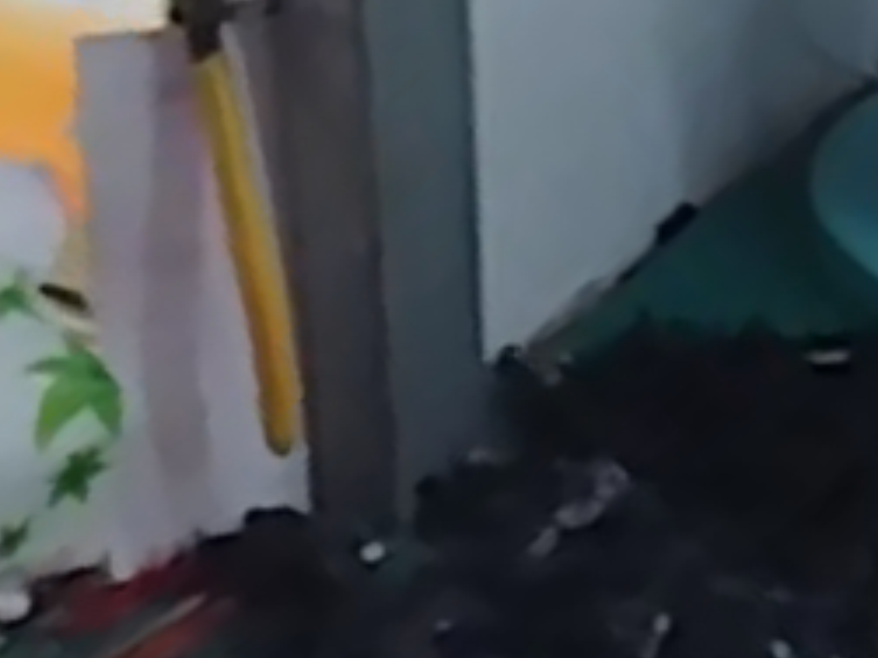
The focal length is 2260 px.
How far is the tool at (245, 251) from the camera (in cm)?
59.6
